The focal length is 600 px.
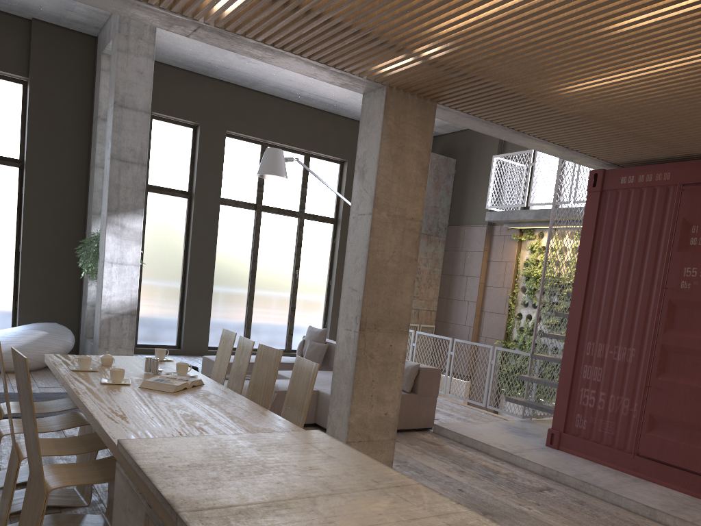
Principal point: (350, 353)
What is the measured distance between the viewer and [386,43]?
391 cm

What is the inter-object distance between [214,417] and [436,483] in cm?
270

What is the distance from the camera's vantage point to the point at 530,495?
212 inches

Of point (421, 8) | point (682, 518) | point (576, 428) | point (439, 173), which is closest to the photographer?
point (421, 8)

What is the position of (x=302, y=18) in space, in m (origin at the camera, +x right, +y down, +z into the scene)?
(-0.29, -2.04, 3.67)

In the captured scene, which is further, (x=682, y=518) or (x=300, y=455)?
(x=682, y=518)

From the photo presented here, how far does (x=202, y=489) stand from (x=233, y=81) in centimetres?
1056

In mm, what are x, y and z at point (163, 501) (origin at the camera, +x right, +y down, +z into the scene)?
(-626, 495, 2016)

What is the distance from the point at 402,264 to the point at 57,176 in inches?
279

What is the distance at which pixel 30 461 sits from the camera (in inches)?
123

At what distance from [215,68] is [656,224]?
788 cm

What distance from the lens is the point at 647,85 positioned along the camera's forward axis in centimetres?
414

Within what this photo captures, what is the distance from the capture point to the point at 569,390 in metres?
6.68

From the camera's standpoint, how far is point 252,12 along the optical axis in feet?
12.0

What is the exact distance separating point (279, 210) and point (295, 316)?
7.30ft

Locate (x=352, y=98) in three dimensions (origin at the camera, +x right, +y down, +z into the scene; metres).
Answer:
(0.03, -4.78, 11.27)

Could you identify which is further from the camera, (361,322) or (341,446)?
(361,322)

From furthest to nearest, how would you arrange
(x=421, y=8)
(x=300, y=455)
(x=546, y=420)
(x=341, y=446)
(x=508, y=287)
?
(x=508, y=287) > (x=546, y=420) > (x=421, y=8) > (x=341, y=446) > (x=300, y=455)

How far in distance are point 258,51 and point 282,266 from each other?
324 inches

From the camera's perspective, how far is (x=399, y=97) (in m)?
4.78

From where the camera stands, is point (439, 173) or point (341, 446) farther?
point (439, 173)

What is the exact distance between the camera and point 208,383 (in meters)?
4.26

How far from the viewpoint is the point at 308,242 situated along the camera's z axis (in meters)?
12.7
